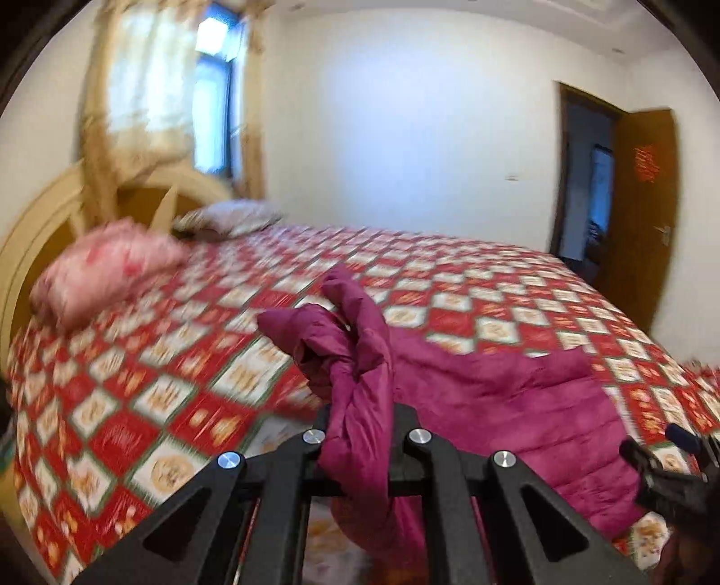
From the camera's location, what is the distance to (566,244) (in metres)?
3.193

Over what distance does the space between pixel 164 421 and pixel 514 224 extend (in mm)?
2421

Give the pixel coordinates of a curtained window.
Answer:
(212, 90)

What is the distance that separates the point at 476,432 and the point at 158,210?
151.6 cm

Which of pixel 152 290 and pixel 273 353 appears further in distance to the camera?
pixel 152 290

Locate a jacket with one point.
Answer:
(356, 360)

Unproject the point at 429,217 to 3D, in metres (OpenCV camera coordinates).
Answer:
(0.526, -0.727, 2.068)

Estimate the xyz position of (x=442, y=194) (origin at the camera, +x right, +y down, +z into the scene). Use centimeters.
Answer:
(62.3, -89.7, 198.3)

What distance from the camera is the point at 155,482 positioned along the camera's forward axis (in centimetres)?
18.4

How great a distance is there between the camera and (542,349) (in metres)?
0.427

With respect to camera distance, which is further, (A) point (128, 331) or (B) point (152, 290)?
(B) point (152, 290)

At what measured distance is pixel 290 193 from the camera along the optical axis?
7.057 ft

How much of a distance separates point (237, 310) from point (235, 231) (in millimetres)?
840

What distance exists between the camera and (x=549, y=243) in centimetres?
196.7

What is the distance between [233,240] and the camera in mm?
1188

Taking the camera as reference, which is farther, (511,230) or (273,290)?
(511,230)

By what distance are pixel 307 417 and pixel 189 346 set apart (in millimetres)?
269

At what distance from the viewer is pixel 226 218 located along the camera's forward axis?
46.52 inches

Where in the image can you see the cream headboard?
(41,225)

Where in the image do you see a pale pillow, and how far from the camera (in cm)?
(230, 216), 121.6 cm

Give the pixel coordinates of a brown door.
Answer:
(644, 216)

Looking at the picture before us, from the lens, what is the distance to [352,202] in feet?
6.932

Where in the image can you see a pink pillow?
[104, 270]
